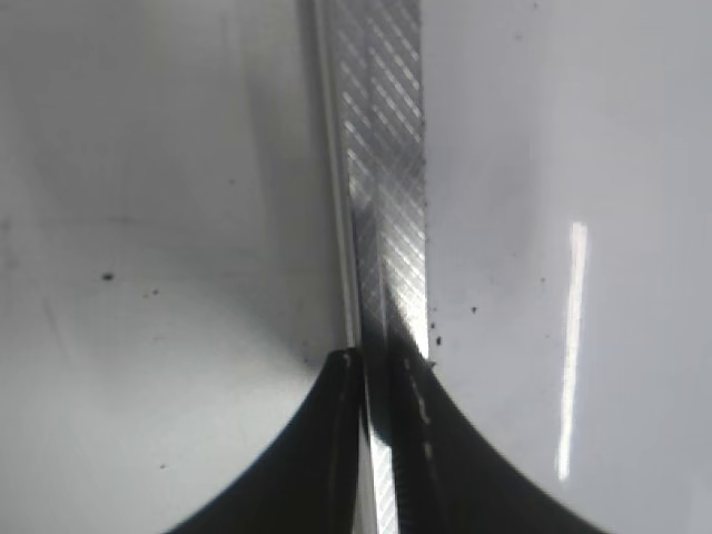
> the camera and pixel (324, 36) more than 160 millimeters apart?
(A) Yes
(B) No
B
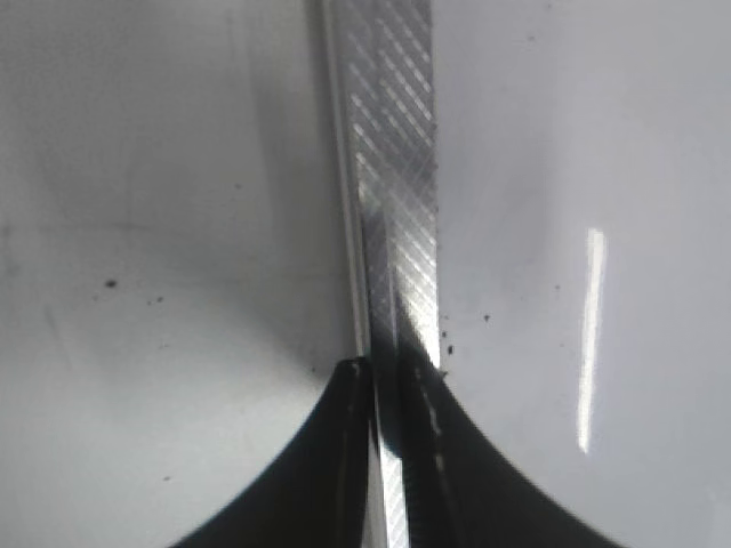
> the camera and pixel (384, 63) more than 200 millimeters apart?
(A) Yes
(B) No
B
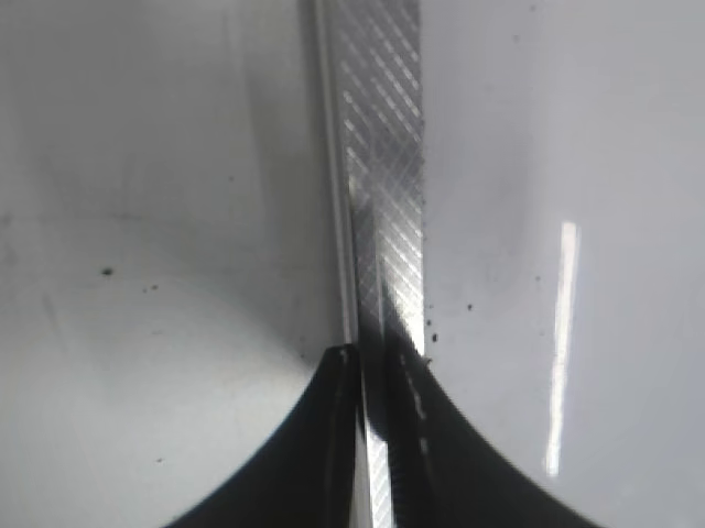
> the camera and pixel (359, 226) more than 200 millimeters apart?
(A) Yes
(B) No
B
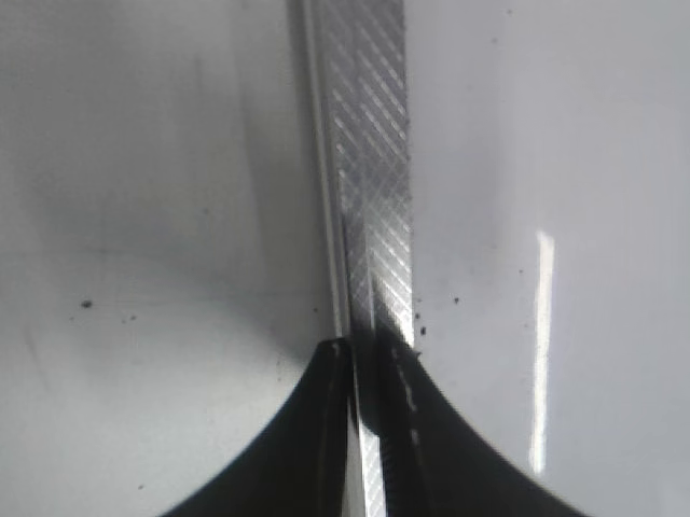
> the camera and pixel (366, 150) more than 56 millimeters apart?
(A) No
(B) Yes
B
